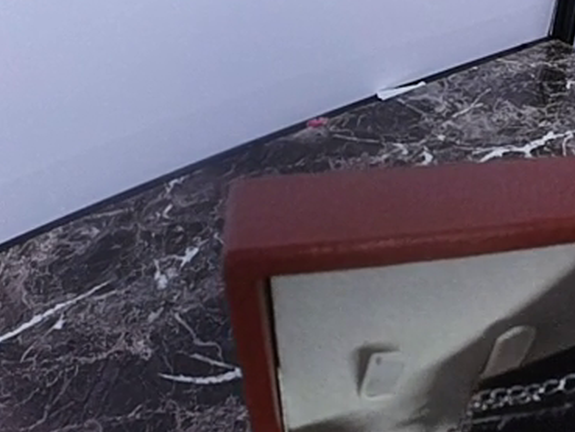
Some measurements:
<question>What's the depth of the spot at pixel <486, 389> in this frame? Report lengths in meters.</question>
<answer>0.083 m</answer>
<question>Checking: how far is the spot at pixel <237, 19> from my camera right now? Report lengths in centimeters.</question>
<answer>43.2 cm</answer>
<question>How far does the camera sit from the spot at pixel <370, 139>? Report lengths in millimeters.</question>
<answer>476 mm</answer>
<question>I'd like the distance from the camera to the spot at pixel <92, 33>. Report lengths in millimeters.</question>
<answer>371 mm</answer>
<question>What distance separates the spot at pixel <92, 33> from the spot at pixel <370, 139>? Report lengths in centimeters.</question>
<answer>25.6 cm</answer>
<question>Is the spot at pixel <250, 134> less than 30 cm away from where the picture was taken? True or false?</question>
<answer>false</answer>
